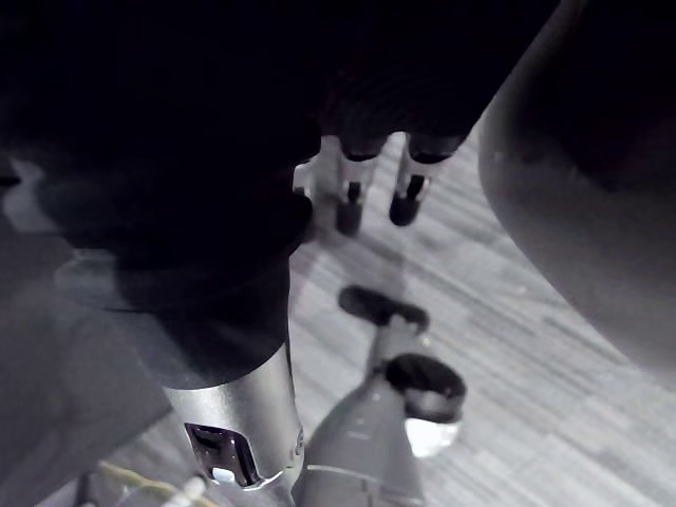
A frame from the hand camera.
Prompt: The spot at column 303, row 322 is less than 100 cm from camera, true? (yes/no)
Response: Yes.

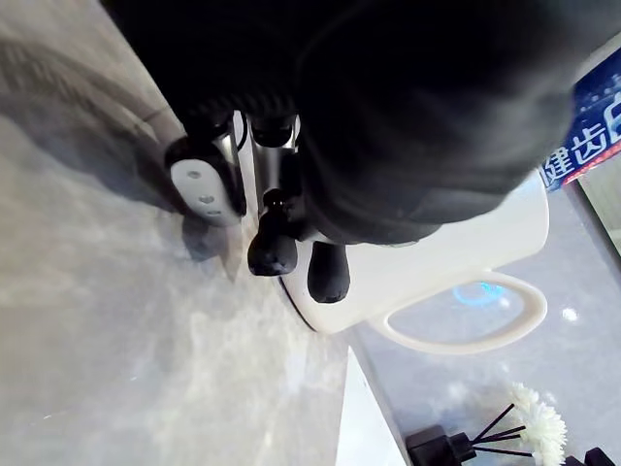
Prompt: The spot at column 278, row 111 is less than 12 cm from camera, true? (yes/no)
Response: Yes.

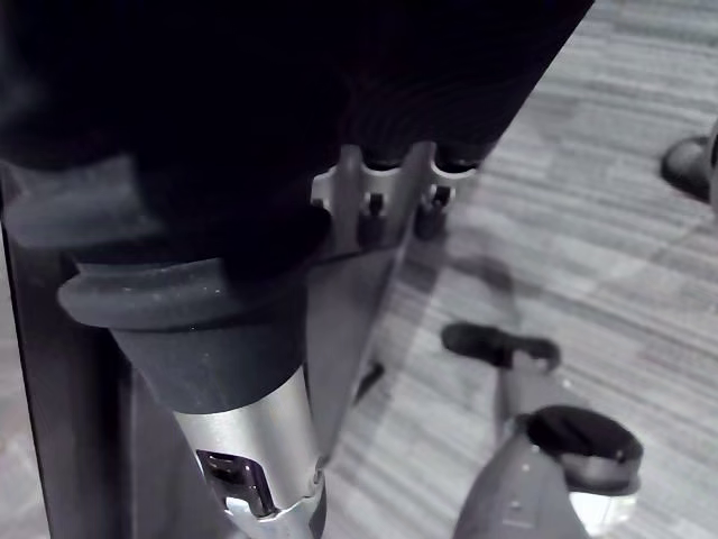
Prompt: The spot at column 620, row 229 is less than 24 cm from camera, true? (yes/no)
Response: No.

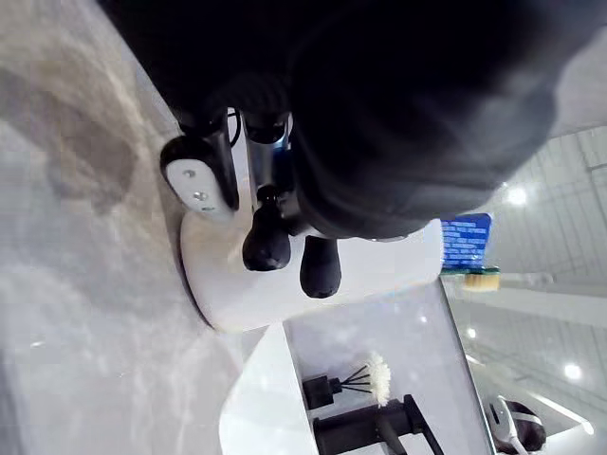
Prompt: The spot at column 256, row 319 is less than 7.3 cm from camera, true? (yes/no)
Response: No.

